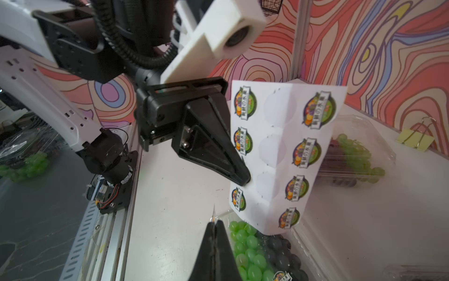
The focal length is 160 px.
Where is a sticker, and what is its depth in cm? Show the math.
Pixel: (320, 109)
Edge pixels: (309, 100), (330, 120)
Apparent size = sqrt((330 - 309)^2 + (120 - 100)^2) = 29 px
Physical size: about 1.9 cm
Distance = focal length * physical size / apparent size = 160 * 1.9 / 29 = 10.5 cm
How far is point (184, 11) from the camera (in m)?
0.112
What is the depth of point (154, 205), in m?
0.386
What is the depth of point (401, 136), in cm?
39.0
